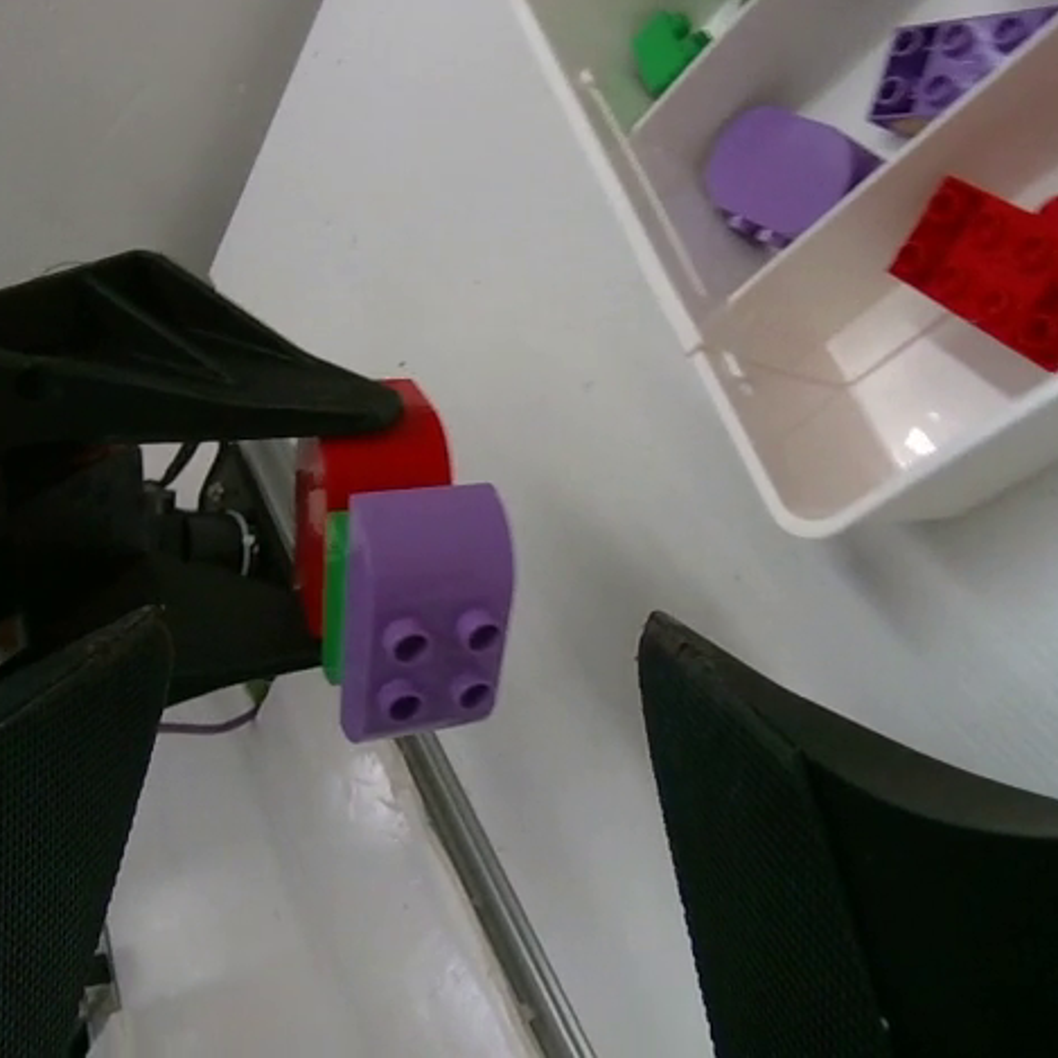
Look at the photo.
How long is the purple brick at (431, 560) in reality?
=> 2 inches.
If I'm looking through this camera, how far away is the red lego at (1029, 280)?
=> 9 inches.
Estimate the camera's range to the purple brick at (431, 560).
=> 7 inches.
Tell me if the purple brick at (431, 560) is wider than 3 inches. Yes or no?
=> No.
